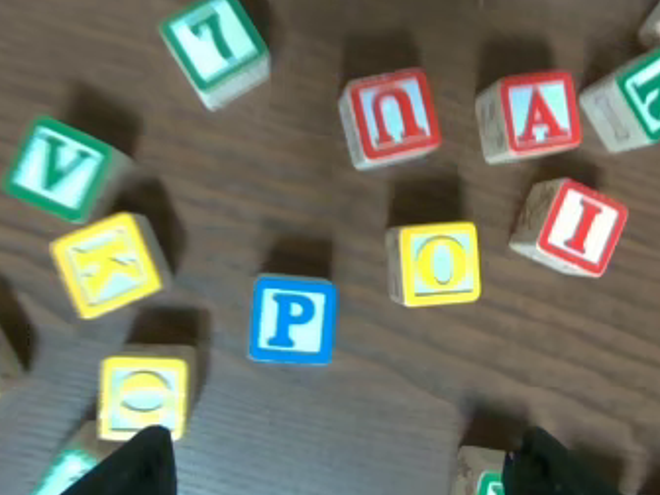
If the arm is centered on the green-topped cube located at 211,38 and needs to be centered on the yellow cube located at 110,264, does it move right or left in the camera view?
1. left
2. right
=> 1. left
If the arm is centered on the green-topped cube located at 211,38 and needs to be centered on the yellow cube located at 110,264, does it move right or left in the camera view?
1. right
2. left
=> 2. left
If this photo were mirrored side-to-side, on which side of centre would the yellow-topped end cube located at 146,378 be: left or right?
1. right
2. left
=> 1. right
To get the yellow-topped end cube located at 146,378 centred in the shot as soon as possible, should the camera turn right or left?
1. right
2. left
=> 2. left
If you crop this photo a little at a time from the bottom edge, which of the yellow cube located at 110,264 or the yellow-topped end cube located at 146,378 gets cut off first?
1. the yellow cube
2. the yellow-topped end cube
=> 2. the yellow-topped end cube
